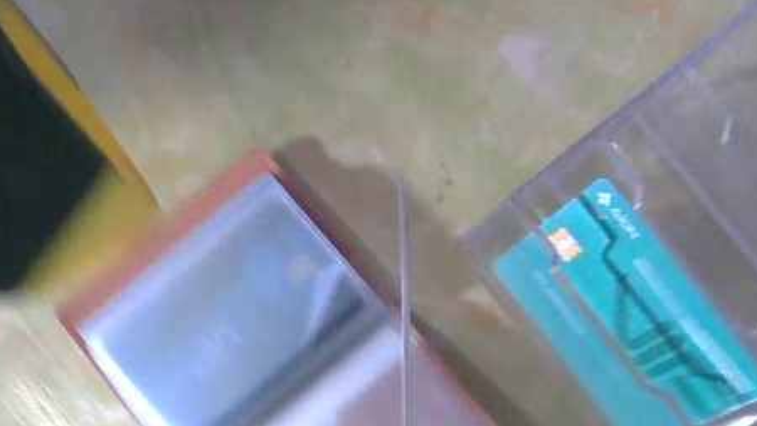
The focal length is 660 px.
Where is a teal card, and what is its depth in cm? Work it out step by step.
Position in the image: (650, 349)
Endpoints: (545, 220), (707, 422)
Span in pixels = √((707 - 545)² + (422 - 220)²) = 259 px
True span ≈ 8.6 cm
Depth = focal length · true span / span in pixels = 660 · 8.6 / 259 = 21.9 cm
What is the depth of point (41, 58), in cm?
15.0
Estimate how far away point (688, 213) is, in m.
0.250
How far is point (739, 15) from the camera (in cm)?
26.1
